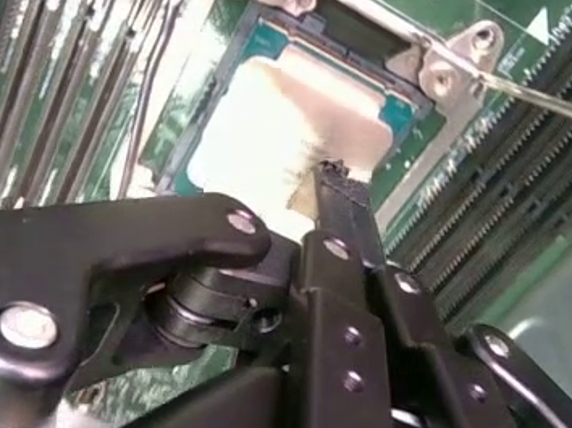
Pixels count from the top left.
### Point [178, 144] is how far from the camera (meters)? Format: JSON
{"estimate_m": 0.170}

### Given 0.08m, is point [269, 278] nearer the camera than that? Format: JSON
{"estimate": false}

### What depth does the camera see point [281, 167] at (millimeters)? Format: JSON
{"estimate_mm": 167}

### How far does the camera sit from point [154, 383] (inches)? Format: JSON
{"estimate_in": 8.9}

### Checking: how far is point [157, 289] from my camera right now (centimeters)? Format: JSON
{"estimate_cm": 11.2}

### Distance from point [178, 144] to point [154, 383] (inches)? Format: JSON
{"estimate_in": 3.9}

